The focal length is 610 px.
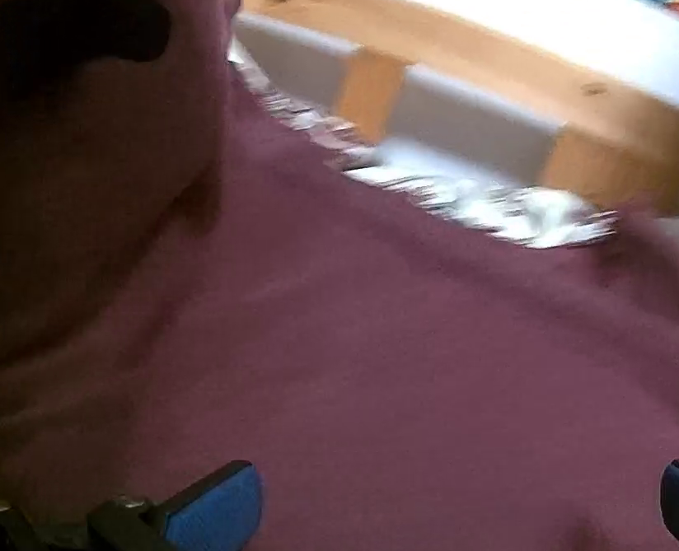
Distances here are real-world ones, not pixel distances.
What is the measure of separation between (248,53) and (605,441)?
0.486m

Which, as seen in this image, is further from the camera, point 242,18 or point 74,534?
point 242,18

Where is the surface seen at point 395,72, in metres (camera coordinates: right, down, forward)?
(0.043, -0.176, 0.510)

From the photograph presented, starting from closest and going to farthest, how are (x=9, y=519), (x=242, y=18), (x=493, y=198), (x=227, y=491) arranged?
1. (x=9, y=519)
2. (x=227, y=491)
3. (x=493, y=198)
4. (x=242, y=18)

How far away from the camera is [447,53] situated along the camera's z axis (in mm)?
489

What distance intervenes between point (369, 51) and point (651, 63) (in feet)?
0.853

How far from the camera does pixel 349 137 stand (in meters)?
0.511

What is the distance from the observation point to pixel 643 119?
0.452m

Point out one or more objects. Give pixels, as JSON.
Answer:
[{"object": "small maroon garment", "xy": [372, 343]}]

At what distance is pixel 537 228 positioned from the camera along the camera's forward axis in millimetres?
432

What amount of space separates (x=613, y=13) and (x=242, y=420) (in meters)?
0.497

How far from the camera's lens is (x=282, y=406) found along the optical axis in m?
0.216

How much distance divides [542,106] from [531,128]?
3.5cm

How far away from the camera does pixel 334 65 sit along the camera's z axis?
54.0 cm

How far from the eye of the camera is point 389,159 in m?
0.551

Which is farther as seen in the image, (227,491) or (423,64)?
(423,64)

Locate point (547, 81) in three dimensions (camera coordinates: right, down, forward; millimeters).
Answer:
(166, -163, 469)

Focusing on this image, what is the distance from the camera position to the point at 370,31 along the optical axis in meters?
0.504
